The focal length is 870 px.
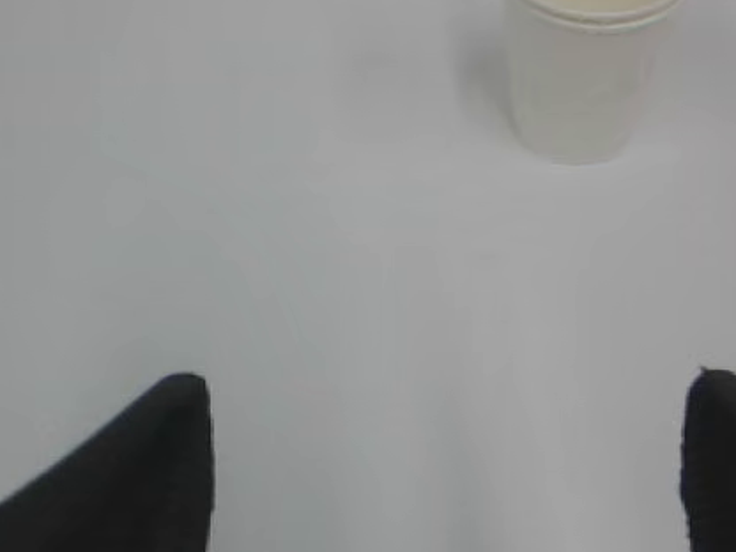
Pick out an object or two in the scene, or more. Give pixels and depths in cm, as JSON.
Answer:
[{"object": "paper cup", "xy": [591, 27], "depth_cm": 29.4}]

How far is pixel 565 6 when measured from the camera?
0.961 ft

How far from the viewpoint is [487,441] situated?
29.1cm

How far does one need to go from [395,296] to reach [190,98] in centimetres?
14.6

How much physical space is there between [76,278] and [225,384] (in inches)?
3.12

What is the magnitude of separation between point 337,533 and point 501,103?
7.87 inches

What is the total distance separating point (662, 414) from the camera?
29.0 cm

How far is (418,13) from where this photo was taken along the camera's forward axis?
42.2 centimetres

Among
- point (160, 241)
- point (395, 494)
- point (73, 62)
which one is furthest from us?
point (73, 62)

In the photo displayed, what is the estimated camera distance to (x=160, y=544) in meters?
0.102

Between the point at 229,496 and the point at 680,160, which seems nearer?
the point at 229,496

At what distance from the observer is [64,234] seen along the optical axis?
35.9cm

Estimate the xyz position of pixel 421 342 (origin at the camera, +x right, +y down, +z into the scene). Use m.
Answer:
(0.020, 0.024, 0.315)

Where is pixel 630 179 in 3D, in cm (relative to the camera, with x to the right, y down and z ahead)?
(10.8, -4.0, 35.1)

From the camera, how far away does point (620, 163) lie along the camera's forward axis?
35.6 cm

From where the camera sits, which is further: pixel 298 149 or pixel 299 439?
pixel 298 149

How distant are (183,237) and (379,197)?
0.262 ft

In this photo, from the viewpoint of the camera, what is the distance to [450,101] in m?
0.386
